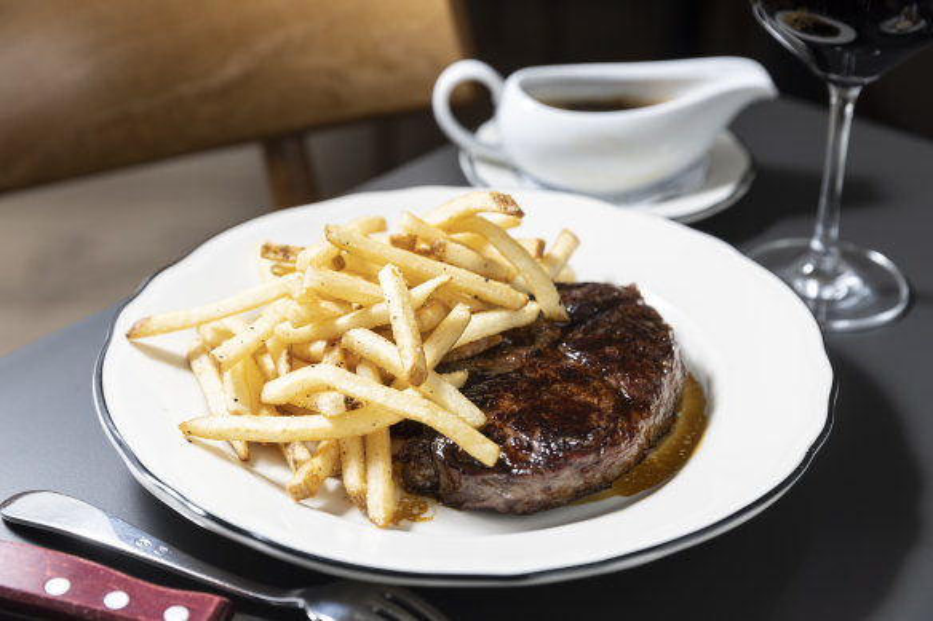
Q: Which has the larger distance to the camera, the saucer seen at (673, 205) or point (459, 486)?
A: saucer seen at (673, 205)
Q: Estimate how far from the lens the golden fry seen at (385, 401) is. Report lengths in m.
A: 0.541
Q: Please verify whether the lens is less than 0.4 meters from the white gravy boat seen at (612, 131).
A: No
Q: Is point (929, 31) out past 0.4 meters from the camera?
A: Yes
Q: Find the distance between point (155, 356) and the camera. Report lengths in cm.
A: 61.0
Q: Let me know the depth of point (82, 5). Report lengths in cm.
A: 87.3
